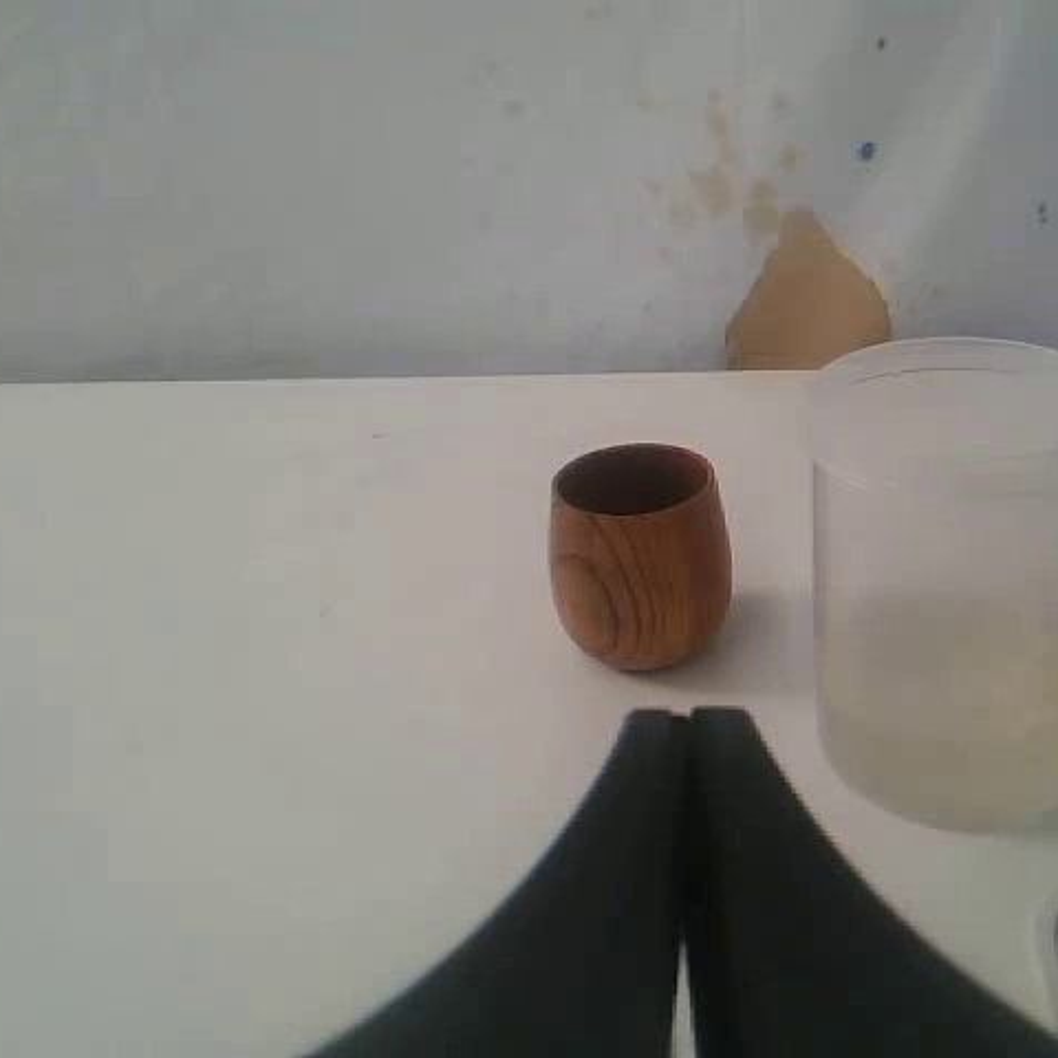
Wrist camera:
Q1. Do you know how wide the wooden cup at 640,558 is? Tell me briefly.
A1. The wooden cup at 640,558 has a width of 7.1 cm.

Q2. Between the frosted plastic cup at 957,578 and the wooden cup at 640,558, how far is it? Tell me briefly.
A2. Straight-line distance, the wooden cup at 640,558 to the frosted plastic cup at 957,578: 12.6 cm.

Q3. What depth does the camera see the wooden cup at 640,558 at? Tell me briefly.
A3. The depth of the wooden cup at 640,558 is 40.4 cm.

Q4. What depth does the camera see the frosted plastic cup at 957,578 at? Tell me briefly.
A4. The camera is separated from the frosted plastic cup at 957,578 by 32.2 cm.

